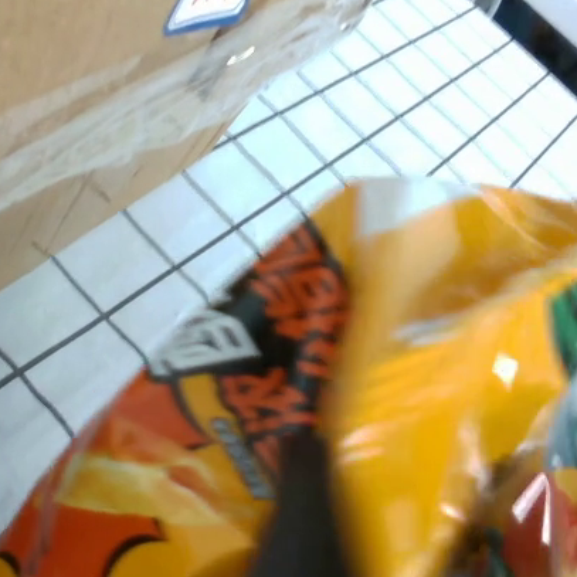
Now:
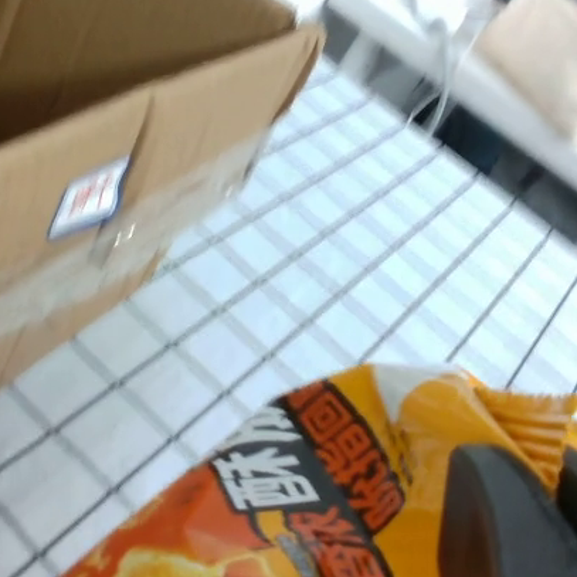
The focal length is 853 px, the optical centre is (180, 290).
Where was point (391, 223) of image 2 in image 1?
[465, 109]
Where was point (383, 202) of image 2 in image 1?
[456, 86]
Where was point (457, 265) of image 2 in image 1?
[535, 163]
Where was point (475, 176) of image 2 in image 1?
[547, 70]
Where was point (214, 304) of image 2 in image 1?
[282, 182]
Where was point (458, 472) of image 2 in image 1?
on the gripper
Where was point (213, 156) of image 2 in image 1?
out of view
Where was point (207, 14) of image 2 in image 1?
out of view
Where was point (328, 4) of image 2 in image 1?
out of view
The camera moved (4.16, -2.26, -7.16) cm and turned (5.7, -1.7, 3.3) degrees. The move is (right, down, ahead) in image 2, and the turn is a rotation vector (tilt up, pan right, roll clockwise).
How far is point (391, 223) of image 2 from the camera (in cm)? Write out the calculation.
In image 1: (465, 109)
Lens distortion: small
Corrected for the turn = (465, 109) rotated by (-5.7, 1.7, -3.3) degrees = (480, 178)
Parallax in x = 480 - 391 = 89 px
Pixels from centre = 480 - 180 = 300 px
Depth = (focal length · move right - pixels from centre · move ahead) / parallax = (853 · 4.16 - 300 · (-7.16)) / 89 = (3548.48 - (-2148)) / 89 = 5696.48 / 89 = 64.0 cm
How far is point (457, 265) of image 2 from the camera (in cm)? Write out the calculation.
In image 1: (535, 163)
Lens distortion: small
Corrected for the turn = (535, 163) rotated by (-5.7, 1.7, -3.3) degrees = (555, 227)
Parallax in x = 555 - 457 = 98 px
Pixels from centre = 555 - 180 = 375 px
Depth = (focal length · move right - pixels from centre · move ahead) / parallax = (853 · 4.16 - 375 · (-7.16)) / 98 = (3548.48 - (-2685)) / 98 = 6233.48 / 98 = 63.6 cm
